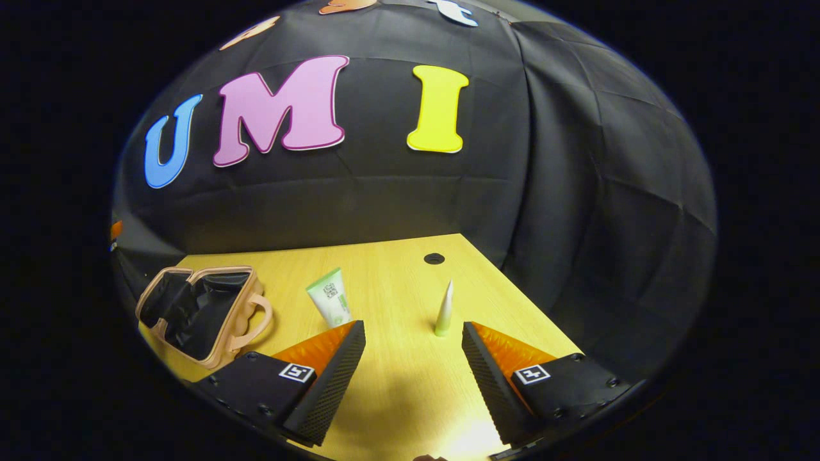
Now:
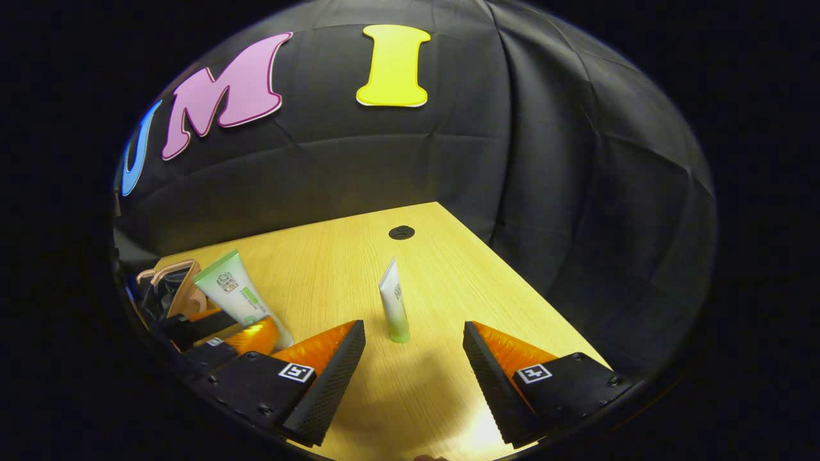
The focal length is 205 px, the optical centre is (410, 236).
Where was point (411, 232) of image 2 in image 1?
[442, 258]
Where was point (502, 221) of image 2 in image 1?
[513, 252]
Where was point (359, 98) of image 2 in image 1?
[409, 143]
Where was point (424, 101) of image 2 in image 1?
[460, 148]
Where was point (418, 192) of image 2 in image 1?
[446, 224]
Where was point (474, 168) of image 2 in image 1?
[494, 205]
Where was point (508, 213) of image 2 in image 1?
[519, 244]
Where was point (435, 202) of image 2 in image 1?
[459, 234]
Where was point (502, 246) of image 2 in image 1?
[512, 273]
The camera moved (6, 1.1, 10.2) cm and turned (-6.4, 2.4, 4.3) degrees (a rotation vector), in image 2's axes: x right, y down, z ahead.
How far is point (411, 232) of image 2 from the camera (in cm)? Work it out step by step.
Same point in image 1: (442, 258)
Lens distortion: small
Corrected for the turn = (442, 258) rotated by (6.4, -2.4, -4.3) degrees = (434, 233)
Disparity in x = 434 − 411 = 23 px
Pixels from centre = 434 − 410 = 24 px
Depth = (focal length × move right − pixels from centre × move ahead) ÷ disparity = (205 × 6 − 24 × 10.2) ÷ 23 = (1230 − 244.8) ÷ 23 = 985.2 ÷ 23 = 42.8 cm
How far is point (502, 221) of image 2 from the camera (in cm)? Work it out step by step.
Same point in image 1: (513, 252)
Lens distortion: too large to triangulate
Estimated depth ≈ 61.7 cm
